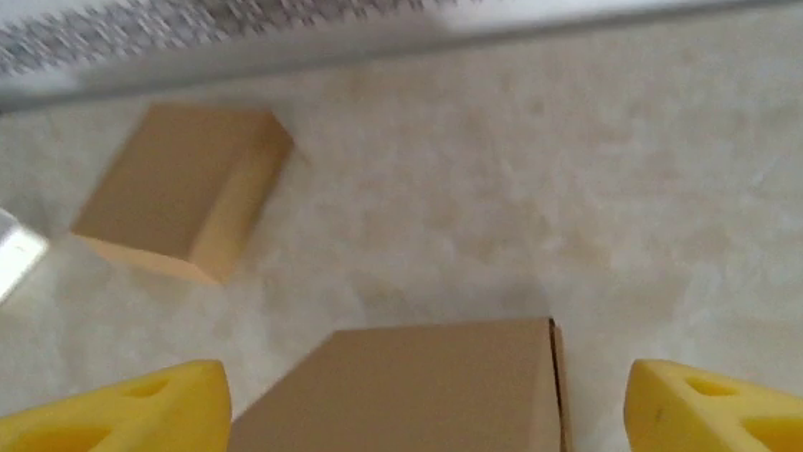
1. Based on the hand-eye camera, up or down to aim at the box at (x=439, y=399)? Format: JSON
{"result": "down"}
2. Looking at the image, how far left or right of the fingertips is the box at (x=439, y=399)? Measure in mm. Roughly is fine. Format: JSON Count right as positive.
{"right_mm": 7}
3. how far forward must the claw go to be level with the box at (x=439, y=399)
Measure in mm. Roughly is fine. Format: JSON
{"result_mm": 122}
